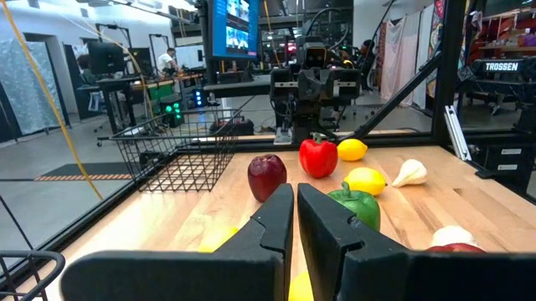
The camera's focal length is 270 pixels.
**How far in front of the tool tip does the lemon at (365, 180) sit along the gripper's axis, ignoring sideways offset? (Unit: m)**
0.332 m

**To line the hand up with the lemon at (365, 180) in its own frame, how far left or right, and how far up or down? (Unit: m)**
Right: 0.155 m, down: 0.149 m

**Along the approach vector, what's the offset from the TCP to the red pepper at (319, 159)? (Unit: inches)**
16.3 in

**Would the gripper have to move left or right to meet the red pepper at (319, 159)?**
Right

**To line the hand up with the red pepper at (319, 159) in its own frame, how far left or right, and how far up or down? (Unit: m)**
Right: 0.088 m, down: 0.142 m

